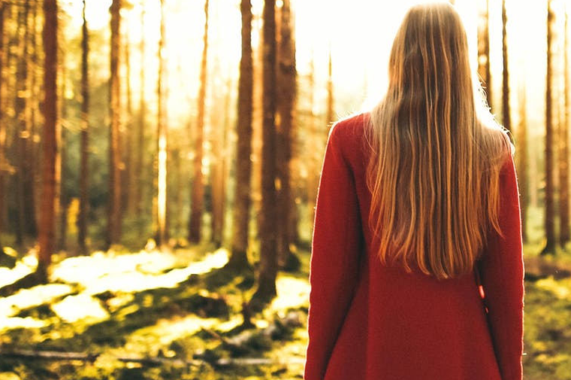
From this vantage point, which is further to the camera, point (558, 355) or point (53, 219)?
point (53, 219)

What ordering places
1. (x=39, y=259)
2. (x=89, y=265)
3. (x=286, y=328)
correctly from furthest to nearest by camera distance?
1. (x=89, y=265)
2. (x=39, y=259)
3. (x=286, y=328)

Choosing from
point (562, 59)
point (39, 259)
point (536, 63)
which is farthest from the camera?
point (536, 63)

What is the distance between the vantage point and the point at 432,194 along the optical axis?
7.10 feet

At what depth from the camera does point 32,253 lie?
2103 cm

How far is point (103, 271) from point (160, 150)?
3929mm

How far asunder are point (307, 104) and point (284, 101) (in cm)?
1133

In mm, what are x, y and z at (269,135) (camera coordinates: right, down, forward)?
(-209, -998, 11940)

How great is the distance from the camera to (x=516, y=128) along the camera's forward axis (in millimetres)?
24430

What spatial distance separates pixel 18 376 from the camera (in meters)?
6.85

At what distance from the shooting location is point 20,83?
21.6 meters

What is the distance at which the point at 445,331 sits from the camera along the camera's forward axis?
2226 mm

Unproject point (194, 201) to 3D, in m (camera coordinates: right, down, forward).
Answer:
(-2.59, 0.28, 21.52)

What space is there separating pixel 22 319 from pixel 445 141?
9.22m

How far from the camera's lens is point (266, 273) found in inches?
455

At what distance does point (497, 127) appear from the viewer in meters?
2.31

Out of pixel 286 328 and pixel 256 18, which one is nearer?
pixel 286 328

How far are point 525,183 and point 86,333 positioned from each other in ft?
104

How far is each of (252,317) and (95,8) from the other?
16524mm

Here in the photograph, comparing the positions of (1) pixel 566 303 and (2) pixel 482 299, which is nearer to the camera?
(2) pixel 482 299

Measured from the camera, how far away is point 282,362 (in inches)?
335

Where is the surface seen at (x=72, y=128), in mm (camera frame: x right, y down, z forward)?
(-4632, -1472, 16269)

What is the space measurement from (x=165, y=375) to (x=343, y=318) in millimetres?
5530
